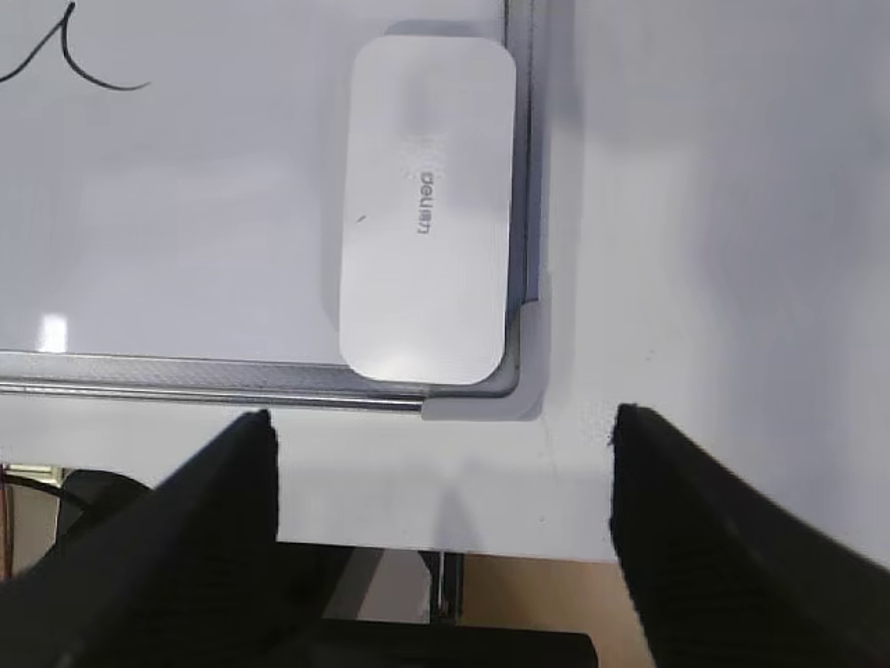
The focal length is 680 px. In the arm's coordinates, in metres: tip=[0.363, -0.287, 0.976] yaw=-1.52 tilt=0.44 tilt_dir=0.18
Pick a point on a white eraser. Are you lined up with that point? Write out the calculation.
White eraser: pixel (427, 210)
Going straight down, the gripper lands at: (456, 381)
Gap right in the picture ~ -0.011 m
Gap up in the picture ~ 0.063 m
Picture right, in the arm's axes = (cos(yaw), sin(yaw)) = (cos(-1.52), sin(-1.52)) = (0.051, -0.999)
Picture up, in the arm's axes = (-sin(yaw), cos(yaw)) = (0.999, 0.051)
Move = gap right * picture right + gap up * picture up = -0.011 * (0.051, -0.999) + 0.063 * (0.999, 0.051) = (0.062, 0.014) m
Goal = tip + move = (0.363, -0.287) + (0.062, 0.014) = (0.425, -0.273) m
Distance to move = sqrt(0.062**2 + 0.014**2) = 0.064 m
Lined up (within 0.02 m)? 0.064 >= 0.02, so no
